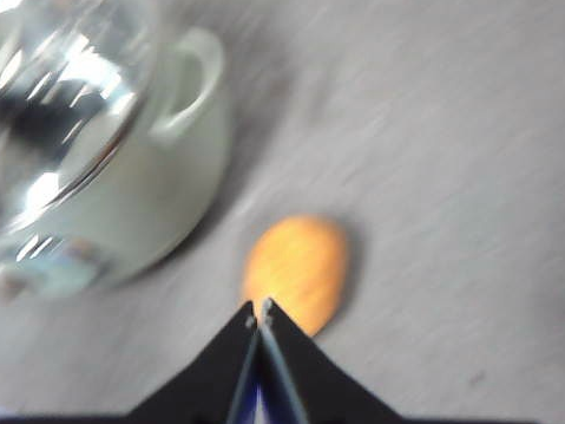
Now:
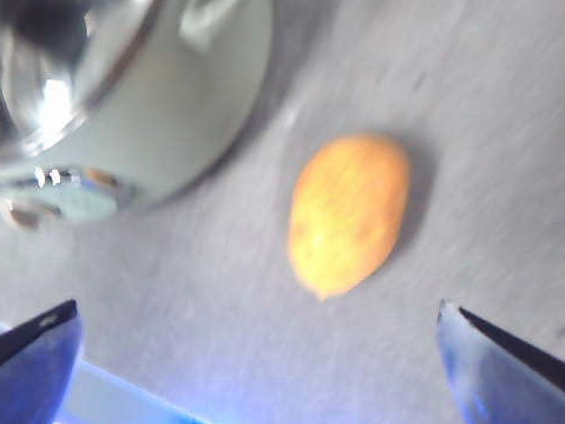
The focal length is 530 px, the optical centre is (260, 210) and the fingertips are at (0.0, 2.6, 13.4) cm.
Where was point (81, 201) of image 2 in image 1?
[65, 269]
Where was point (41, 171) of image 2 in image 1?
[32, 240]
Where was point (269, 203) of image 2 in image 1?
[227, 280]
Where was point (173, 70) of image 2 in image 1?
[147, 163]
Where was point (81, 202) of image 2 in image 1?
[65, 270]
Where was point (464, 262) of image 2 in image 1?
[393, 324]
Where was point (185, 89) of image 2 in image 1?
[156, 178]
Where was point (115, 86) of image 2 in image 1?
[96, 174]
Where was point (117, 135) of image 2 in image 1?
[99, 212]
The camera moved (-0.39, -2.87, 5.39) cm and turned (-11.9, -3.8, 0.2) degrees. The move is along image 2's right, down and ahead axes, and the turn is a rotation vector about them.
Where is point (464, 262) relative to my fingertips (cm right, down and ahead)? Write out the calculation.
Match in image 1: (393, 324)
Lens distortion: small
With the camera's turn undone = (393, 324) rotated by (11.9, 3.8, -0.2) degrees = (428, 213)
Disparity in y = 213 - 262 = -49 px
Pixels from centre = 213 - 210 = 3 px
Depth = (focal length * move down - pixels from centre * move ahead) / disparity = (530 * (-2.87) - 3 * 5.39) / (-49) = (-1521.1 - 16.17) / (-49) = -1537.27 / (-49) = 31.4 cm
Right of the camera = (x - centre x) * depth / focal length = (464 - 260) * 31.4 / 530 = 12.1 cm
Down from the camera = (y - centre y) * depth / focal length = (262 - 210) * 31.4 / 530 = 3.1 cm
Offset = (right, down, depth) - fingertips = (12.1, 3.1, 31.4) - (0.0, 2.6, 13.4) = (12.1, 0.5, 18.0) cm
Between the fingers? no
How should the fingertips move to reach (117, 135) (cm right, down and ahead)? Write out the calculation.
Match in image 1: (99, 212)
Lens distortion: small
With the camera's turn undone = (99, 212) rotated by (11.9, 3.8, -0.2) degrees = (134, 102)
Disparity in y = 102 - 135 = -33 px
Pixels from centre = 102 - 210 = -108 px
Depth = (focal length * move down - pixels from centre * move ahead) / disparity = (530 * (-2.87) - (-108) * 5.39) / (-33) = (-1521.1 - (-582.12)) / (-33) = -938.98 / (-33) = 28.5 cm
Right of the camera = (x - centre x) * depth / focal length = (117 - 260) * 28.5 / 530 = -7.7 cm
Down from the camera = (y - centre y) * depth / focal length = (135 - 210) * 28.5 / 530 = -4.0 cm
Offset = (right, down, depth) - fingertips = (-7.7, -4.0, 28.5) - (0.0, 2.6, 13.4) = (-7.7, -6.6, 15.1) cm
Between the fingers? no
